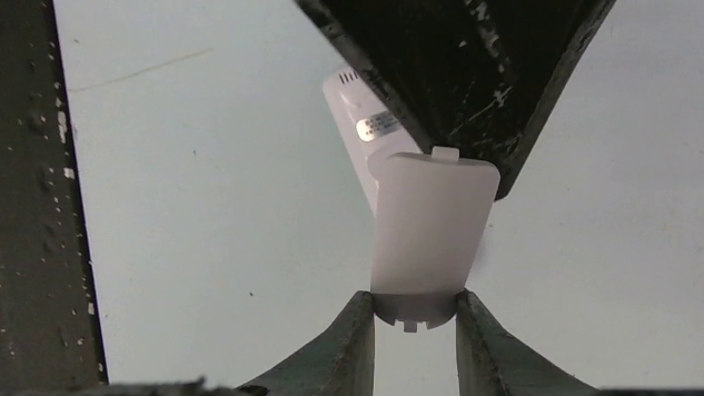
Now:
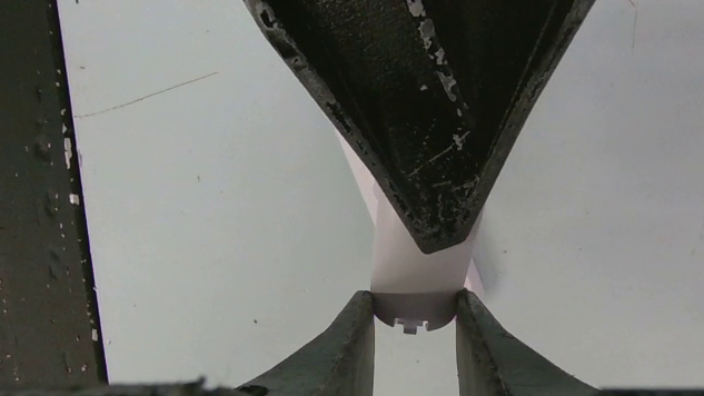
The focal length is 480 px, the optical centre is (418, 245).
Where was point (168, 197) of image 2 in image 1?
[164, 172]
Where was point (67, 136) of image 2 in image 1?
[61, 110]
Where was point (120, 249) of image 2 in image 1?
[116, 223]
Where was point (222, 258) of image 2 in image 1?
[218, 232]
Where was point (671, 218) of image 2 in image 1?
[644, 194]
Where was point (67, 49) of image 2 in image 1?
[60, 22]
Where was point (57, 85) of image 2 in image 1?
[50, 58]
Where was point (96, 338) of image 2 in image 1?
[92, 312]
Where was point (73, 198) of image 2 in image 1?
[68, 172]
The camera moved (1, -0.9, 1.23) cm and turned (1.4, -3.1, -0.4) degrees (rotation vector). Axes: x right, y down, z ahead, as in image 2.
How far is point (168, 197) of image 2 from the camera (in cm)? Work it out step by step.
Same point in image 1: (164, 172)
Lens distortion: small
Without the rotation = (164, 172) rotated by (-1.4, 3.1, 0.4) degrees = (198, 184)
Shift in x = 198 - 168 = 30 px
Pixels from centre = 198 - 418 = -220 px
Depth = (focal length × move right - pixels from centre × move ahead) / shift = (480 × 1 - (-220) × 1.23) / 30 = (480 - (-270.6)) / 30 = 750.6 / 30 = 25.0 cm
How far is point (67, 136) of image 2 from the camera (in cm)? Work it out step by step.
Same point in image 1: (61, 110)
Lens distortion: small
Without the rotation = (61, 110) rotated by (-1.4, 3.1, 0.4) degrees = (103, 125)
Shift in x = 103 - 67 = 36 px
Pixels from centre = 103 - 418 = -315 px
Depth = (focal length × move right - pixels from centre × move ahead) / shift = (480 × 1 - (-315) × 1.23) / 36 = (480 - (-387.45)) / 36 = 867.45 / 36 = 24.1 cm
